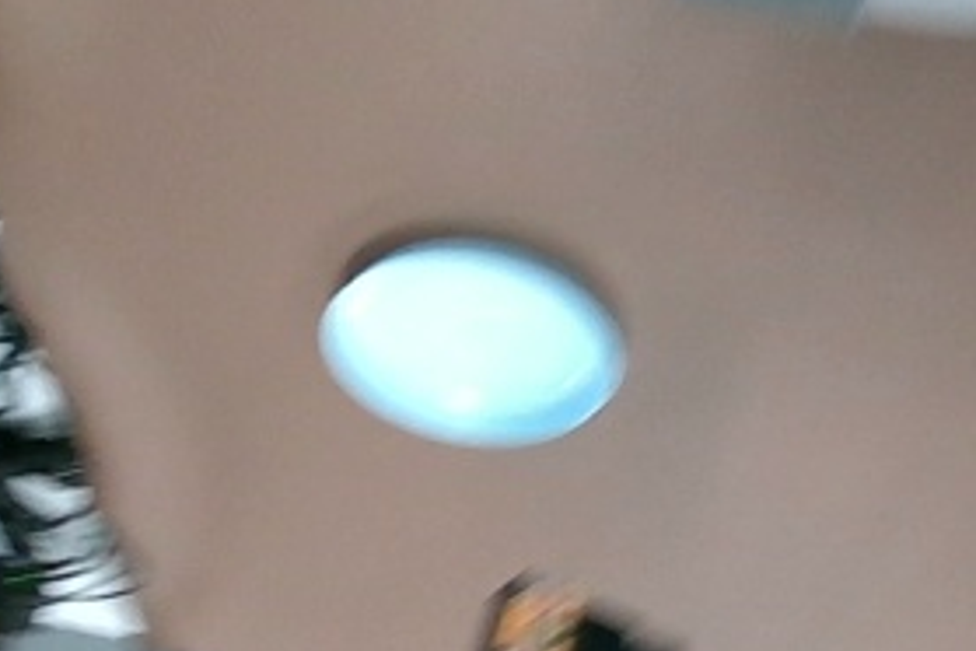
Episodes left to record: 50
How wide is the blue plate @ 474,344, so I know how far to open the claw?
~20.1 cm

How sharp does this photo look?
It is quite blurry, with soft edges throughout.

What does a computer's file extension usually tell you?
The type of file

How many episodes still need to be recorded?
50 episodes

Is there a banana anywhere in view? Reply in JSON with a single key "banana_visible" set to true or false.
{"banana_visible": false}

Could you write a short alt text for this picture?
A pale, glossy oval object resting on a plain brownish surface, seen in a blurry close view.

